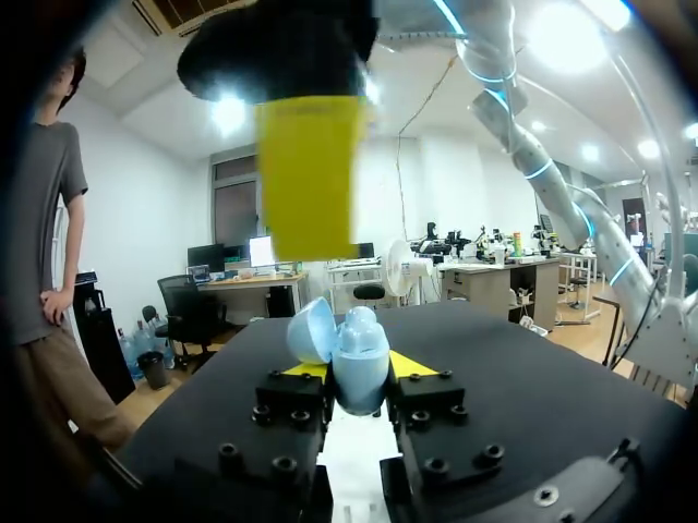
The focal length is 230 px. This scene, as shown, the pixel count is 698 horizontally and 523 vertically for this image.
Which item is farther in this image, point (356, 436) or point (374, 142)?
point (374, 142)

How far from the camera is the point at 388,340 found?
0.462m

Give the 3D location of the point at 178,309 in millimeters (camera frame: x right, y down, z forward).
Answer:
(-1400, 336, 1346)

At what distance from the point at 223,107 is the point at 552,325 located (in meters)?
3.713

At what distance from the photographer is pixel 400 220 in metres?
2.774

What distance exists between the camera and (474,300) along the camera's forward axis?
4.592 ft

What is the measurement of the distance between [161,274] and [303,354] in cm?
283.8

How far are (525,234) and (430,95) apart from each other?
2406 mm

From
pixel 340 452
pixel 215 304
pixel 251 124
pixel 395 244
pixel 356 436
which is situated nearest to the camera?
pixel 340 452

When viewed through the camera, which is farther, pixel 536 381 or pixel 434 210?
pixel 434 210

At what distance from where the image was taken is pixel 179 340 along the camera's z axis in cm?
131.0

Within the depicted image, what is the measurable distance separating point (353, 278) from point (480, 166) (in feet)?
7.666

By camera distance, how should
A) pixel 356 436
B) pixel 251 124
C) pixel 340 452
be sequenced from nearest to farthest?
pixel 340 452 → pixel 356 436 → pixel 251 124

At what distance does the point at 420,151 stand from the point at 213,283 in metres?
2.920

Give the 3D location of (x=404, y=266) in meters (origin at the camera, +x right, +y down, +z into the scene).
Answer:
(0.239, -0.001, 1.215)

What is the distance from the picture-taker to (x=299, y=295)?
206.4 centimetres

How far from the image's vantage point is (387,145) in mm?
2733

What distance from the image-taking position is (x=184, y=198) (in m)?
2.345

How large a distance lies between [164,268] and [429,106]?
11.696 ft

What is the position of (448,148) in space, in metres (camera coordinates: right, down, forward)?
(1.200, -1.584, 2.625)

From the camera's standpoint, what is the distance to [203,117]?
1622 millimetres

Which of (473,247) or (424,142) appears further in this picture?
(424,142)

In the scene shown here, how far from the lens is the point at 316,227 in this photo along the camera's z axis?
7.2 cm
